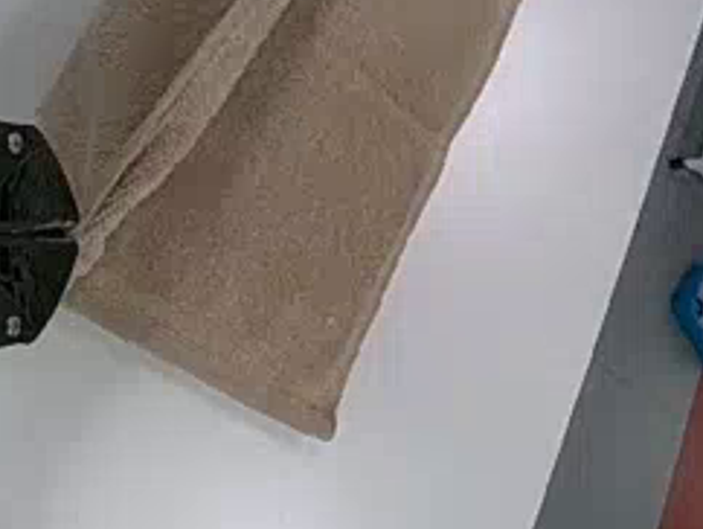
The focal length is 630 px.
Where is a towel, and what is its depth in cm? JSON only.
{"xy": [259, 103], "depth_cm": 33.9}
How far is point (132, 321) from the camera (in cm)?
30.4
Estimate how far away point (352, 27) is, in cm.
36.7
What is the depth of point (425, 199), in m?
0.387
